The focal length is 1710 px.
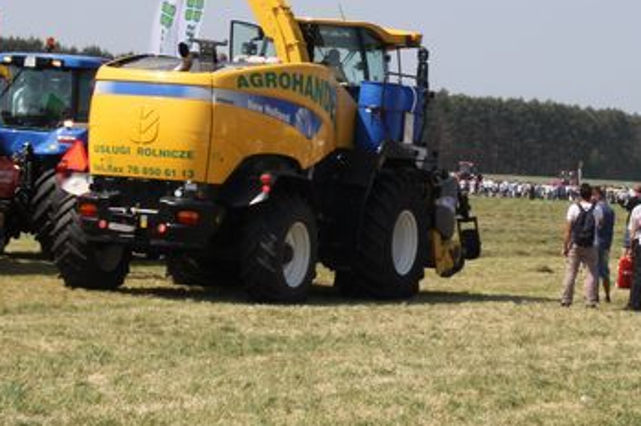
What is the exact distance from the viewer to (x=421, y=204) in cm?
2083

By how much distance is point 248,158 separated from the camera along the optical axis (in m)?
18.4

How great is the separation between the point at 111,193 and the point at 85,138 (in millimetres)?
2371

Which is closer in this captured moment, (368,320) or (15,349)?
(15,349)

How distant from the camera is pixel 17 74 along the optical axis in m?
25.1

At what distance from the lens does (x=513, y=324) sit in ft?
58.1

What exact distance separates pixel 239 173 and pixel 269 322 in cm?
240

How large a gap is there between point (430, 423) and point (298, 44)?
34.6 ft

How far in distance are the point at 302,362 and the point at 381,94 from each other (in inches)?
295

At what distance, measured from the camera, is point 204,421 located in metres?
10.3

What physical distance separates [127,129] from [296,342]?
14.4 ft

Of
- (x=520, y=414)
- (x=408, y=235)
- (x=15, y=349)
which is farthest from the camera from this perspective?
(x=408, y=235)

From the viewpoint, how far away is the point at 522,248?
43.4m

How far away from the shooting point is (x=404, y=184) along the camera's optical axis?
20.5m

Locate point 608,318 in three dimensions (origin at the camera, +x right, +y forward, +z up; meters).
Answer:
(3.29, 19.39, -1.21)

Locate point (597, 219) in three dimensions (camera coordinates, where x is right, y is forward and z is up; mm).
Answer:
(3507, 21481, -86)

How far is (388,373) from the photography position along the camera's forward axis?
1292cm

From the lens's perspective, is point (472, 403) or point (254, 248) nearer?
point (472, 403)

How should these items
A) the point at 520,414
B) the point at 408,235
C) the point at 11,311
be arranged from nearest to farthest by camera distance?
the point at 520,414, the point at 11,311, the point at 408,235

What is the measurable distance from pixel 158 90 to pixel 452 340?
14.9 ft

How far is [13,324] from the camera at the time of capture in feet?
50.1

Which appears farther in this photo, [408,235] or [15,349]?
[408,235]

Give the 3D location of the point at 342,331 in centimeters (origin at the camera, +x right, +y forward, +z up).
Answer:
(21, 1602, -110)
